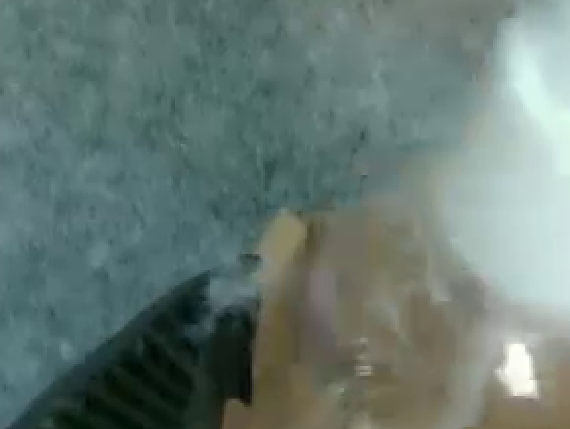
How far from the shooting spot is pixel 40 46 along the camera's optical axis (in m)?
0.214

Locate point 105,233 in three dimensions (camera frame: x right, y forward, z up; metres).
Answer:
(-0.038, 0.194, -0.004)

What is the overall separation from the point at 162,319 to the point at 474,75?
0.131 meters

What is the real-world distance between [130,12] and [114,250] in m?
0.063

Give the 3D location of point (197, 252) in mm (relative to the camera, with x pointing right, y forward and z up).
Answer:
(-18, 193, -8)

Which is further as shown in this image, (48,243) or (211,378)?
(48,243)

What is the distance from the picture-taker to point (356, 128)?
20.7cm

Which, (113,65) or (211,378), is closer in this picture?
(211,378)

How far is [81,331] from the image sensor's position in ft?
0.608

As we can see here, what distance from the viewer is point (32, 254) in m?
0.192

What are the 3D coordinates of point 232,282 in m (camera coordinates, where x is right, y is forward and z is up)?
(-0.006, 0.113, -0.008)

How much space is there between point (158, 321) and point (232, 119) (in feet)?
0.346

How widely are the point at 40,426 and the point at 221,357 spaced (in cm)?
2.5

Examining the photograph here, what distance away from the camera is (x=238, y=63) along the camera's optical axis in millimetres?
214

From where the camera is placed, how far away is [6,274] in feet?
0.624

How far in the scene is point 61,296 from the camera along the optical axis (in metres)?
0.188

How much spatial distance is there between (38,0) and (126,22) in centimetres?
2.3

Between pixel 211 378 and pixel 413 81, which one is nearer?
pixel 211 378

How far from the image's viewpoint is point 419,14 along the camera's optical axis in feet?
0.728

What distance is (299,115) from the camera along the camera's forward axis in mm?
208

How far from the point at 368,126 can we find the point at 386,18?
3.3 cm
